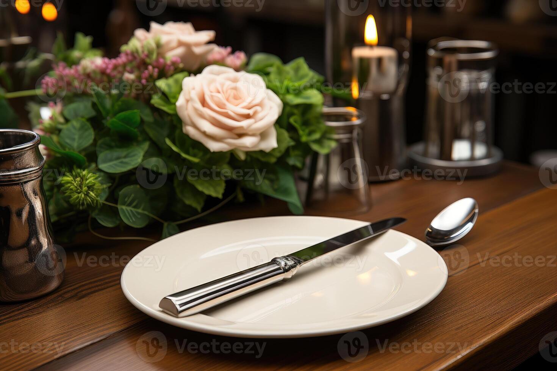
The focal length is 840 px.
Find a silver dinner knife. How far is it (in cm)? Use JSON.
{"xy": [264, 272], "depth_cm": 61.7}
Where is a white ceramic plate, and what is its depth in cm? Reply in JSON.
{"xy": [299, 298], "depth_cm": 61.5}
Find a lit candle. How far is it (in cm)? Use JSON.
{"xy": [374, 64], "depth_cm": 88.2}
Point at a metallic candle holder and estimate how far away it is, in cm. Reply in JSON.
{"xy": [459, 109], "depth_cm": 90.1}
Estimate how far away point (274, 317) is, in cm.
59.1
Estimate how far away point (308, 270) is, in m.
0.656
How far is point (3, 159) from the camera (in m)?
0.596
